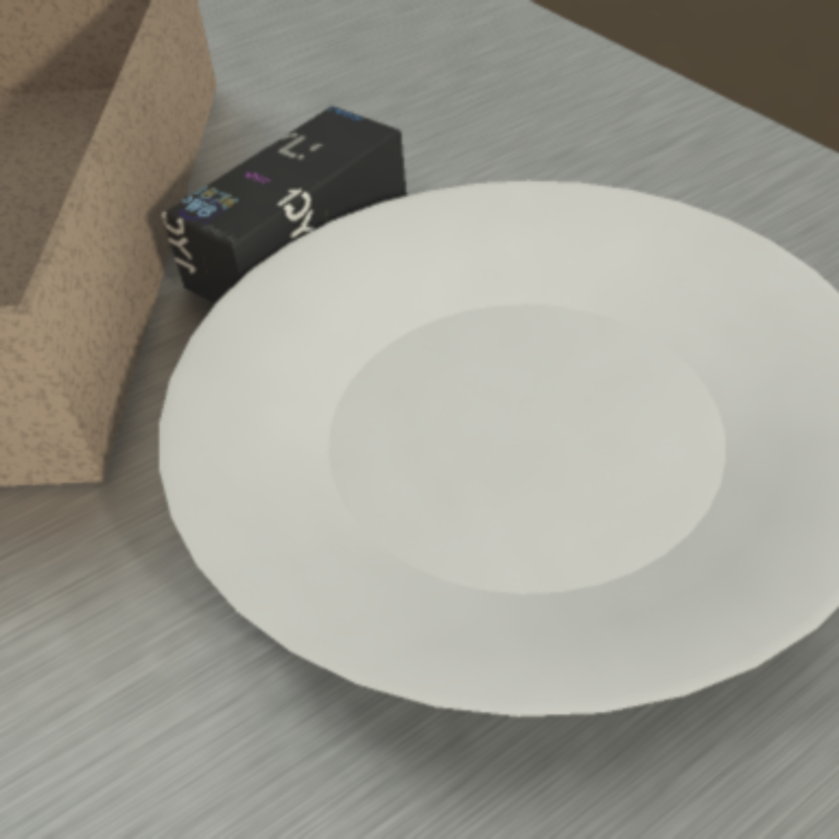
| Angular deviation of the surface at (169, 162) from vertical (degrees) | 0 |
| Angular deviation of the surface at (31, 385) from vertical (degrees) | 0 |
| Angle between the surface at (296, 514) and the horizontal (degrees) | 24 |
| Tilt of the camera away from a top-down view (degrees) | 44 |
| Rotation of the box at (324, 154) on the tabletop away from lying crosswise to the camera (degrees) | 52 |
